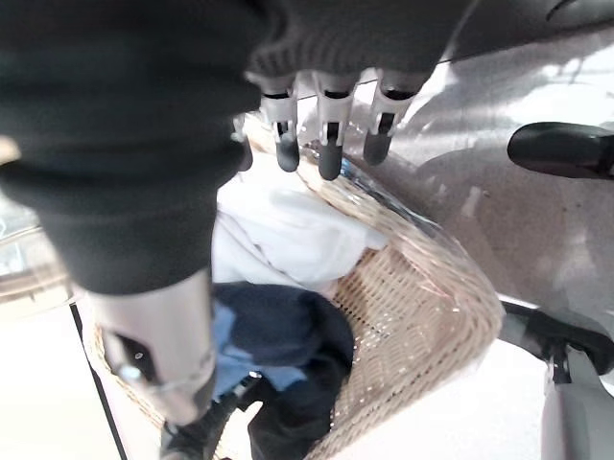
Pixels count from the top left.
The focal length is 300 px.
Need to know if the spot at <534, 180> is further from the camera than the spot at <194, 176>.
(A) Yes
(B) No
A
the spot at <210, 369> or the spot at <489, 48> nearer to camera
(A) the spot at <210, 369>
(B) the spot at <489, 48>
A
Based on this photo, what's the distance between the spot at <357, 40> and the spot at <210, 369>?
(A) 9.0 cm
(B) 13.2 cm
(C) 6.2 cm
(D) 4.2 cm
A
Depth of the spot at <278, 59> from the viewer?
(A) 3.2 cm
(B) 2.1 cm
(C) 7.4 cm
(D) 4.8 cm
C
